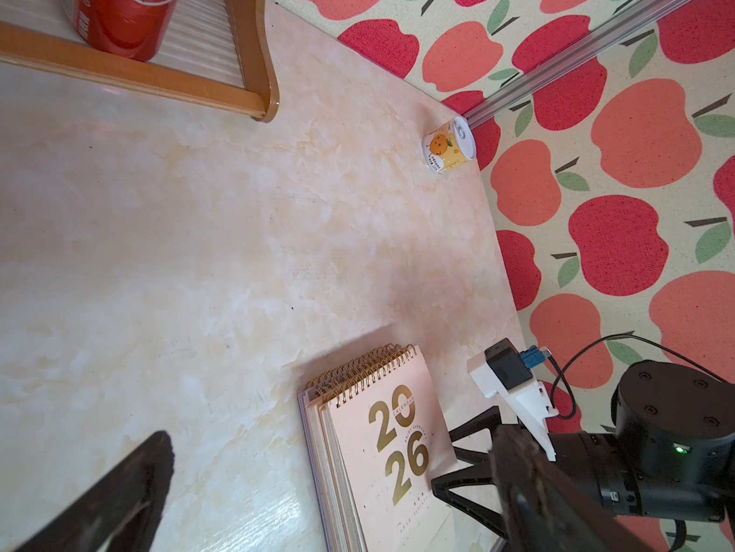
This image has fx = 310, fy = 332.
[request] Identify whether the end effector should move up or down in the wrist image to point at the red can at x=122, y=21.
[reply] Up
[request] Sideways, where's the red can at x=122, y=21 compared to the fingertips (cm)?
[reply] Left by 13.8 cm
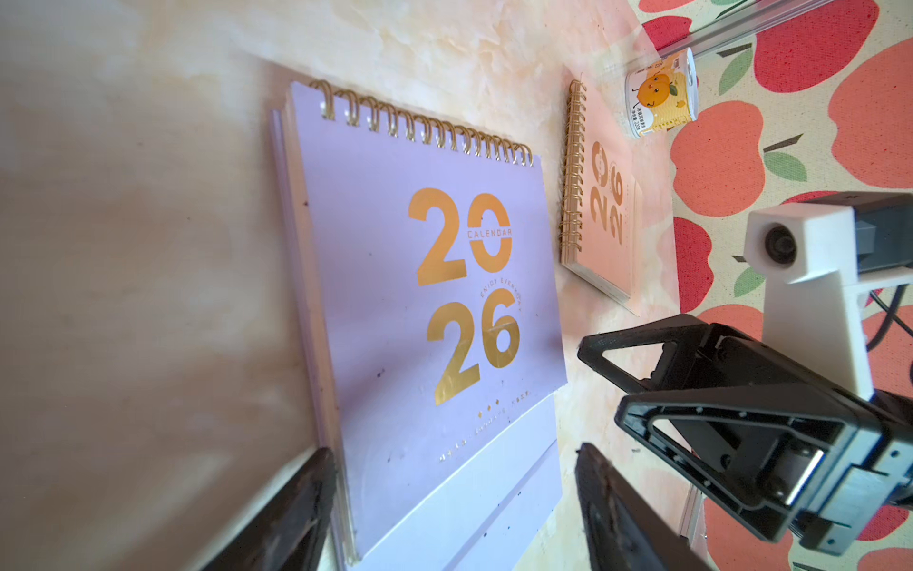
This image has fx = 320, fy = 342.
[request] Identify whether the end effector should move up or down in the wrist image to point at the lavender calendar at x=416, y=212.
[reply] Up
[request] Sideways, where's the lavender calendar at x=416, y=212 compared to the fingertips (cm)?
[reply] Left by 1.3 cm
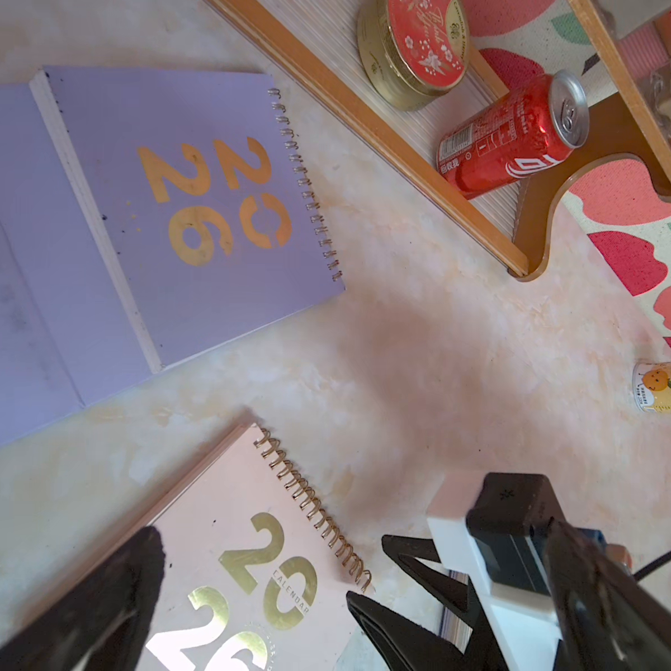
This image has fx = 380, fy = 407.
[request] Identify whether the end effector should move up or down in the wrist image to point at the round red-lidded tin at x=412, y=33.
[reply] Up
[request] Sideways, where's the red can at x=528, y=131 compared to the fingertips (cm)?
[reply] Right by 13.6 cm
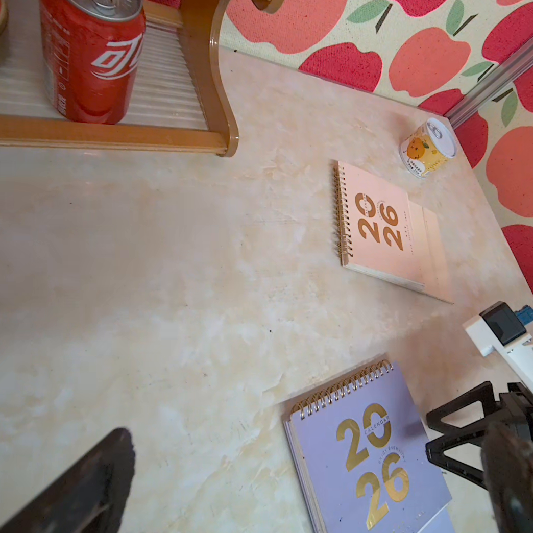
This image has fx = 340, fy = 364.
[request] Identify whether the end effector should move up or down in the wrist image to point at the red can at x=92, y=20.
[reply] Up
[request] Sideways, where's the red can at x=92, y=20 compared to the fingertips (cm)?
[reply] Left by 13.7 cm
